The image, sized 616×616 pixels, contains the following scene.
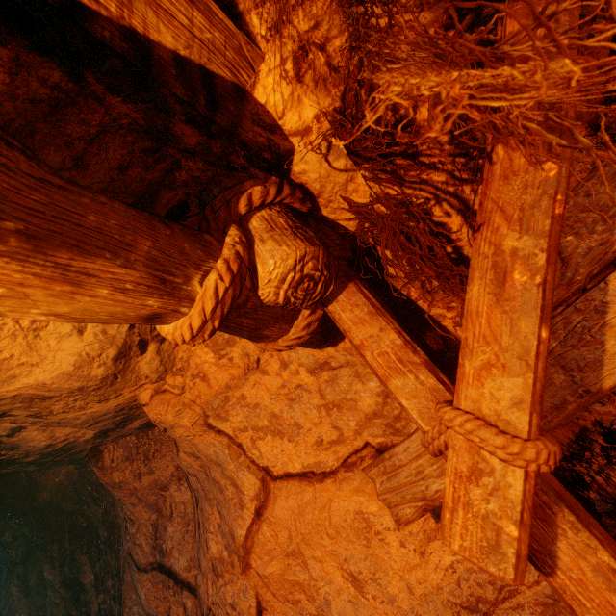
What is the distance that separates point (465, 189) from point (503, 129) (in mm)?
369

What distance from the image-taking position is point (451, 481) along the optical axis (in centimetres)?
81

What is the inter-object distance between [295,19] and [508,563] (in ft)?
5.45

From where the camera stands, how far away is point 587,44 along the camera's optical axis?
2.27 feet

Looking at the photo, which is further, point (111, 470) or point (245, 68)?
point (111, 470)

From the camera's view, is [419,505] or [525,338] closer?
[525,338]

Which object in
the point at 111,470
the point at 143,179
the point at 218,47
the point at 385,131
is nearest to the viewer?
the point at 218,47

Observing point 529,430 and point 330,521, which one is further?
point 330,521

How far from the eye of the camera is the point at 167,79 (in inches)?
37.3

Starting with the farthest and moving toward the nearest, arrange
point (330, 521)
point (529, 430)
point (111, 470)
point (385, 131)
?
point (111, 470) > point (330, 521) > point (385, 131) > point (529, 430)

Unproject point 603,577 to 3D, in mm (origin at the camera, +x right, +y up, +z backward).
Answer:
(690, -627, -718)

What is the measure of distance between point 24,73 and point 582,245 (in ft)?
6.09

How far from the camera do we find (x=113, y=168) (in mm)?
1268

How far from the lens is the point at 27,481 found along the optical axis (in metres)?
3.40

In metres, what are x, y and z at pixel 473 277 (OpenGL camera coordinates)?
(0.46, 0.08, -0.86)

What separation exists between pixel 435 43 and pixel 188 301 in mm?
1016

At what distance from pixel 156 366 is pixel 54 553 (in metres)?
3.46

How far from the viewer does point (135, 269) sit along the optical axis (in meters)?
0.83

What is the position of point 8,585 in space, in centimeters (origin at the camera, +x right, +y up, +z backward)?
(-491, -454, -504)

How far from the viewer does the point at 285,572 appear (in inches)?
67.9

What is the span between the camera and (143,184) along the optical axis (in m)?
1.36

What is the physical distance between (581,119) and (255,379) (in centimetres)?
206

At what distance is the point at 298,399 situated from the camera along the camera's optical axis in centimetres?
193
